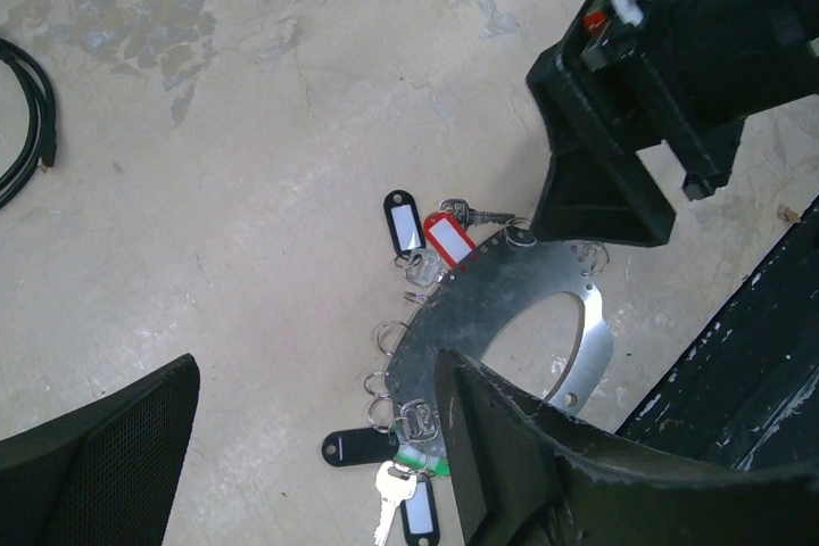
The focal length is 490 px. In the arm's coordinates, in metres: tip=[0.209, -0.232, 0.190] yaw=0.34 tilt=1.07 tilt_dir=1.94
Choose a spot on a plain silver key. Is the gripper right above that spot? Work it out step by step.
Plain silver key: pixel (397, 486)
Going straight down, the gripper lands at: (348, 374)
Offset right in the image ≈ 0.032 m
Offset up in the image ≈ -0.069 m
Image right, in the arm's axes = (cos(yaw), sin(yaw)) = (cos(0.34), sin(0.34)) = (0.943, 0.333)
Image up, in the arm's axes = (-sin(yaw), cos(yaw)) = (-0.333, 0.943)
Move = offset right × image right + offset up × image up = 0.032 × (0.943, 0.333) + (-0.069) × (-0.333, 0.943) = (0.053, -0.054) m
New position = tip + move = (0.209, -0.232) + (0.053, -0.054) = (0.262, -0.286) m
Distance to move = √(0.053² + (-0.054)²) = 0.076 m
Lined up (within 0.02 m)? 0.076 ≥ 0.02, so no
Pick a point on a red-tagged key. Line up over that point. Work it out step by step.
Red-tagged key: pixel (454, 245)
Going straight down, the gripper lands at: (348, 374)
Offset right in the image ≈ 0.072 m
Offset up in the image ≈ 0.087 m
Image right, in the arm's axes = (cos(yaw), sin(yaw)) = (cos(0.34), sin(0.34)) = (0.943, 0.333)
Image up, in the arm's axes = (-sin(yaw), cos(yaw)) = (-0.333, 0.943)
Move = offset right × image right + offset up × image up = 0.072 × (0.943, 0.333) + 0.087 × (-0.333, 0.943) = (0.039, 0.106) m
New position = tip + move = (0.209, -0.232) + (0.039, 0.106) = (0.248, -0.126) m
Distance to move = √(0.039² + 0.106²) = 0.113 m
Lined up before the move (within 0.02 m)? 0.113 ≥ 0.02, so no
